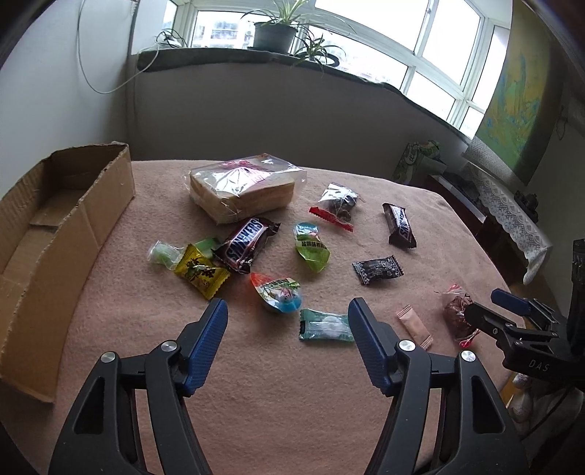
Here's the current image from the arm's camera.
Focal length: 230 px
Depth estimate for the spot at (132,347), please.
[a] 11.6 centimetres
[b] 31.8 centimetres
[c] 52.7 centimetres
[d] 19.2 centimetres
a
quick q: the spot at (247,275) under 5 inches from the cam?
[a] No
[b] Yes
a
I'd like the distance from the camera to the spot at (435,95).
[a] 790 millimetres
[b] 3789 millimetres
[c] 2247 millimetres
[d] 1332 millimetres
d
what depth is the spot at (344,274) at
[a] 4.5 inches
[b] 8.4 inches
b
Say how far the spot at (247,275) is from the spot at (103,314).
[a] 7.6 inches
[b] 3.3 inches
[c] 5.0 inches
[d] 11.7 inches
c
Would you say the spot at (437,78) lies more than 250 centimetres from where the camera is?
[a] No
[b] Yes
a
